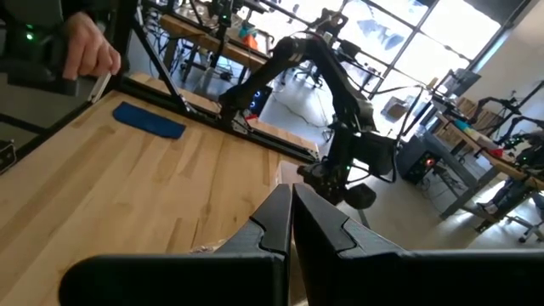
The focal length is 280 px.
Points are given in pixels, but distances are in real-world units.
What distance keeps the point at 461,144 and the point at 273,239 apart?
4247 mm

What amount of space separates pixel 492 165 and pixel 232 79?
10.021 feet

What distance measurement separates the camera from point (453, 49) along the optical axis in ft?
14.926

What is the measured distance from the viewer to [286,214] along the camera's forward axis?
77 millimetres

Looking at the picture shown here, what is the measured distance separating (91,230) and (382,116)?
18.034 feet

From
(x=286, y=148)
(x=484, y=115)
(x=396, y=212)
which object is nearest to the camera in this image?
(x=286, y=148)

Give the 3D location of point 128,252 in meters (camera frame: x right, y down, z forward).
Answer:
(-0.251, 0.181, 0.486)

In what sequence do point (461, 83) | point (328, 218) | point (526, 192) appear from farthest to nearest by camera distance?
1. point (461, 83)
2. point (526, 192)
3. point (328, 218)

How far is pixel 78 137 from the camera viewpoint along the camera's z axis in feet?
2.117

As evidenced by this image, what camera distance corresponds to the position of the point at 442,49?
460.2 cm

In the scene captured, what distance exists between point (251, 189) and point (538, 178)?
3.655 meters

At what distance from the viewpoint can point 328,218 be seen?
7.6cm

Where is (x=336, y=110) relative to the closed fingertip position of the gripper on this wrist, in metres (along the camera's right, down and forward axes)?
(0.128, -0.103, 0.473)

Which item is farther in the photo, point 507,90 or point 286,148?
point 507,90

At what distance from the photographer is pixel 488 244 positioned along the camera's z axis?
10.199ft

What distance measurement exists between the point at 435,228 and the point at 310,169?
2.957 metres

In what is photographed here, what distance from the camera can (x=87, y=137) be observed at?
657mm

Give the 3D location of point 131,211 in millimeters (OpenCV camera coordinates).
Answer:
(-279, 123, 552)

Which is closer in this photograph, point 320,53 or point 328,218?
point 328,218

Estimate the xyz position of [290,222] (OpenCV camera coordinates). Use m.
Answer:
(0.005, 0.019, 0.074)

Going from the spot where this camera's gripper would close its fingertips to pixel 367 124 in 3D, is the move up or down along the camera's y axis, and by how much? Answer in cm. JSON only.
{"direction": "up", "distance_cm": 7.2}

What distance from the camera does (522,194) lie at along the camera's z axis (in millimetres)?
3106

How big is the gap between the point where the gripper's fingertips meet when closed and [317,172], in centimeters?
46.2

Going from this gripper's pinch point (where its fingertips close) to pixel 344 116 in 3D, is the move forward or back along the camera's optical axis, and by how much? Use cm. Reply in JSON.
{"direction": "forward", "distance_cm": 45.9}

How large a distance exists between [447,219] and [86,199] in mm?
3679

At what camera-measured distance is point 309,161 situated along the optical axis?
101.4 centimetres

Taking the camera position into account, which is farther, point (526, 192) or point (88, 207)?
point (526, 192)
